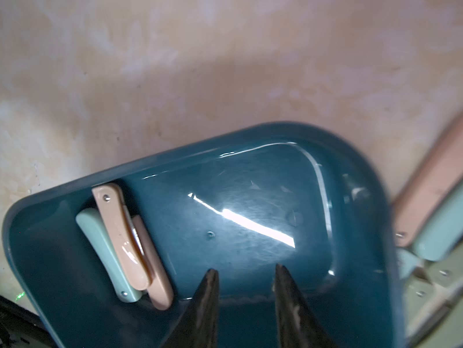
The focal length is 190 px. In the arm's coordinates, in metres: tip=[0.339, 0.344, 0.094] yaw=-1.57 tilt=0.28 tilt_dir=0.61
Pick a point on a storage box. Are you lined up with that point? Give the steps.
Storage box: at (239, 195)
Spot straight below the gripper: (263, 213)
Gap right in the image ≈ -0.021 m
Gap up in the image ≈ 0.014 m
Image right, in the arm's axes = (cos(yaw), sin(yaw)) = (cos(-1.57), sin(-1.57)) = (0.001, -1.000)
Image up, in the arm's axes = (-sin(yaw), cos(yaw)) = (1.000, 0.001)
Move = gap right × image right + gap up × image up = -0.021 × (0.001, -1.000) + 0.014 × (1.000, 0.001) = (0.014, 0.021) m
Goal = tip + move = (0.339, 0.344) + (0.014, 0.021) = (0.353, 0.365) m
Length of the move = √(0.014² + 0.021²) = 0.025 m
Lined up (within 0.02 m)? 0.025 ≥ 0.02, so no
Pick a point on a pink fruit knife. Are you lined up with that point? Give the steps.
Pink fruit knife: at (119, 235)
Spot straight below the gripper: (263, 213)
Gap right in the image ≈ -0.123 m
Gap up in the image ≈ -0.018 m
Image right, in the arm's axes = (cos(yaw), sin(yaw)) = (cos(-1.57), sin(-1.57)) = (0.001, -1.000)
Image up, in the arm's axes = (-sin(yaw), cos(yaw)) = (1.000, 0.001)
Move = gap right × image right + gap up × image up = -0.123 × (0.001, -1.000) + (-0.018) × (1.000, 0.001) = (-0.018, 0.123) m
Goal = tip + move = (0.339, 0.344) + (-0.018, 0.123) = (0.321, 0.467) m
Length of the move = √((-0.018)² + 0.123²) = 0.124 m
Lined up (within 0.02 m)? 0.124 ≥ 0.02, so no
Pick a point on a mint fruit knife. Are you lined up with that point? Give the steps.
Mint fruit knife: at (103, 250)
Spot straight below the gripper: (263, 213)
Gap right in the image ≈ -0.141 m
Gap up in the image ≈ -0.034 m
Image right, in the arm's axes = (cos(yaw), sin(yaw)) = (cos(-1.57), sin(-1.57)) = (0.001, -1.000)
Image up, in the arm's axes = (-sin(yaw), cos(yaw)) = (1.000, 0.001)
Move = gap right × image right + gap up × image up = -0.141 × (0.001, -1.000) + (-0.034) × (1.000, 0.001) = (-0.034, 0.141) m
Goal = tip + move = (0.339, 0.344) + (-0.034, 0.141) = (0.305, 0.485) m
Length of the move = √((-0.034)² + 0.141²) = 0.145 m
Lined up (within 0.02 m)? 0.145 ≥ 0.02, so no
